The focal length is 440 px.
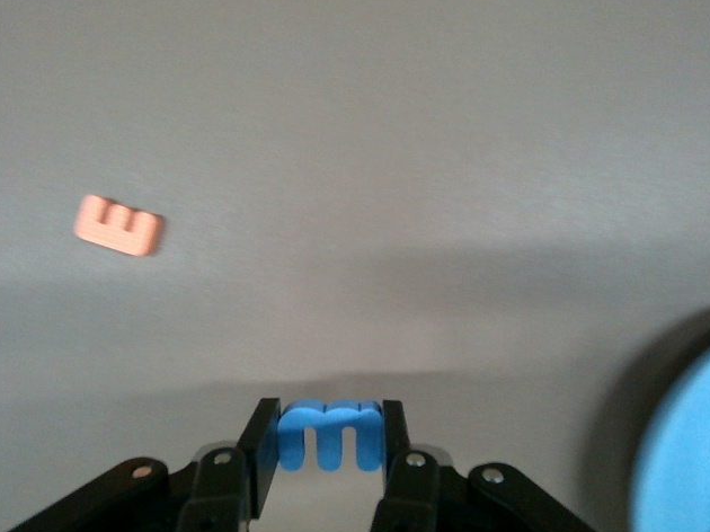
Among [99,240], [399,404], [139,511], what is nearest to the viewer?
[139,511]

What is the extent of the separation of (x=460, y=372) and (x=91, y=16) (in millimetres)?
238

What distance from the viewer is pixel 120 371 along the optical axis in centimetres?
20.3

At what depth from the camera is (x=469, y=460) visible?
208 millimetres

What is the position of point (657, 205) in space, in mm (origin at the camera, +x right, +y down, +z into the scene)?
(147, -29, 209)

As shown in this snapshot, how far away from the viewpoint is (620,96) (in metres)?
0.21

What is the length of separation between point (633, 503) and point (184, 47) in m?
0.31

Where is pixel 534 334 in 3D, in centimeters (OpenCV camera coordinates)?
(8.6, 3.3, 20.8)

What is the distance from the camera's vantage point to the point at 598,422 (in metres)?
0.21

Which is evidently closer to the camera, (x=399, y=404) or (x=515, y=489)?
(x=515, y=489)

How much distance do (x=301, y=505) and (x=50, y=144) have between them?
0.676ft

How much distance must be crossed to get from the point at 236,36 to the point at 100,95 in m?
0.07

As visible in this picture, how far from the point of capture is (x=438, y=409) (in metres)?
0.21

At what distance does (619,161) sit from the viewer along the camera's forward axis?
8.20 inches

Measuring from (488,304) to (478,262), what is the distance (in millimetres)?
21

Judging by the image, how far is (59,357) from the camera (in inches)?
7.98

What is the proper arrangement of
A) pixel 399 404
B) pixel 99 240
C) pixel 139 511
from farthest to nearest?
1. pixel 99 240
2. pixel 399 404
3. pixel 139 511

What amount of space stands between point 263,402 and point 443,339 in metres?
0.09

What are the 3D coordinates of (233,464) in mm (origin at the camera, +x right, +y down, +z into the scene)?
(-32, 52, 114)

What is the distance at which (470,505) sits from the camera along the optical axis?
10.4 centimetres

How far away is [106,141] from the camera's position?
0.20 m

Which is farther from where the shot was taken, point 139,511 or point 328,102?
point 328,102

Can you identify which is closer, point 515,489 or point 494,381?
point 515,489
